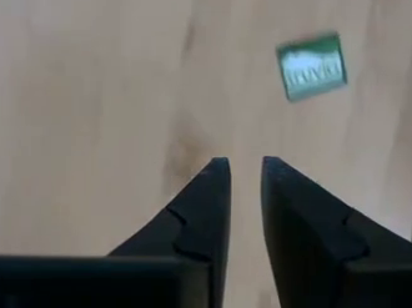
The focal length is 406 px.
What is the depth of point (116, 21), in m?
0.253
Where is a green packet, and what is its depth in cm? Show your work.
Pixel: (310, 70)
Opposite edges: (306, 40), (319, 93)
Size in pixels = sqrt((319 - 306)^2 + (93 - 40)^2) = 55 px
Actual size ≈ 4.1 cm
Depth = focal length * actual size / size in pixels = 406 * 4.1 / 55 = 30.3 cm
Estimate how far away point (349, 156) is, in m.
0.317
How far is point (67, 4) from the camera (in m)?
0.244
